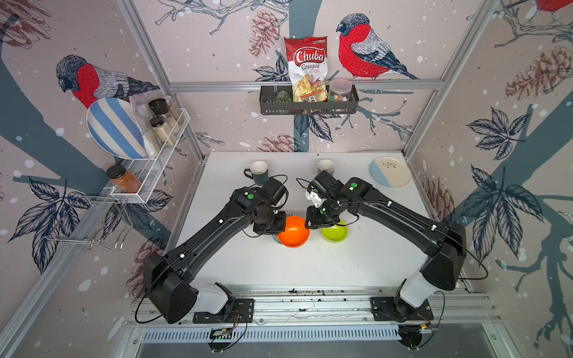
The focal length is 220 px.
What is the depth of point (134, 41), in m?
0.782
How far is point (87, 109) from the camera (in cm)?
61.2
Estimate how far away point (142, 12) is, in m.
0.756
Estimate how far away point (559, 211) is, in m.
0.561
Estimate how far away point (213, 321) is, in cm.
72.2
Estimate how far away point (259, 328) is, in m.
0.721
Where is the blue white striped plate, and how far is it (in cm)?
(112, 122), 68.1 cm
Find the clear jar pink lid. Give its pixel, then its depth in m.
(340, 89), 0.829 m
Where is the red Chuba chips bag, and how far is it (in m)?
(307, 56), 0.804 m
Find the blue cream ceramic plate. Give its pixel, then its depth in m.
(386, 171), 1.158 m
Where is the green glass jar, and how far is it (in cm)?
(282, 97), 94.6 cm
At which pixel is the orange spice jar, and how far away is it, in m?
(122, 181), 0.623 m
